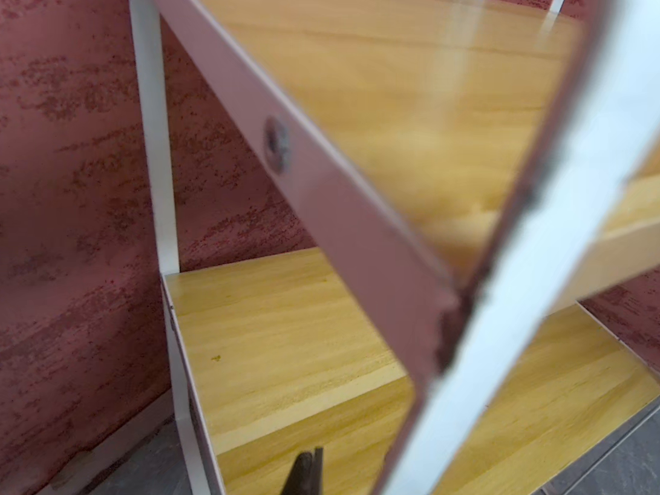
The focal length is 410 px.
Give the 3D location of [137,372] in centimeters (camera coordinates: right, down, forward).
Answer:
(-16.4, 10.0, 36.2)

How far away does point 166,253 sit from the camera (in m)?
0.265

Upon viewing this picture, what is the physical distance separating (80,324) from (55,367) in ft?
0.104

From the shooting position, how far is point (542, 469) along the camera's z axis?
215 mm

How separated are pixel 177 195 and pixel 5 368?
14.2cm

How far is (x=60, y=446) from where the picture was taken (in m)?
0.328

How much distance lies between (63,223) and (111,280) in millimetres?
60

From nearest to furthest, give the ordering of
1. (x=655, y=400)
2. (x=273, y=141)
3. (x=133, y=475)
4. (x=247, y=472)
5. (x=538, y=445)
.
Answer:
(x=273, y=141), (x=247, y=472), (x=538, y=445), (x=655, y=400), (x=133, y=475)

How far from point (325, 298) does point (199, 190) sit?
0.422 ft

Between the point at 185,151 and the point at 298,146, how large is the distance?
24.9 cm

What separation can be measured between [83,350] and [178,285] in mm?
99

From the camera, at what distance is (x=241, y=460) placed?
0.192 meters

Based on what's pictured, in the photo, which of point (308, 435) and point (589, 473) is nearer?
point (308, 435)

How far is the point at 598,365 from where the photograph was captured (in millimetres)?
279

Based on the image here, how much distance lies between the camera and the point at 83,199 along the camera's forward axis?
0.808 feet

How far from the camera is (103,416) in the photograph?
13.91 inches

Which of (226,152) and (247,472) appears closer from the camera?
(247,472)

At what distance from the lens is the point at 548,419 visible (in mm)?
239

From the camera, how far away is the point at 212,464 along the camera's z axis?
189 millimetres

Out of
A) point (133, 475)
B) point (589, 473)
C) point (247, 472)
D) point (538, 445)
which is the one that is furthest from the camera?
point (589, 473)

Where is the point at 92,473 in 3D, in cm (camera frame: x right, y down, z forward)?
(-18.9, 16.9, 34.1)

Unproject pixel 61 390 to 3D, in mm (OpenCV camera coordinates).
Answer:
(-190, 94, 304)

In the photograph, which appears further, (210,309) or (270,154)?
(210,309)
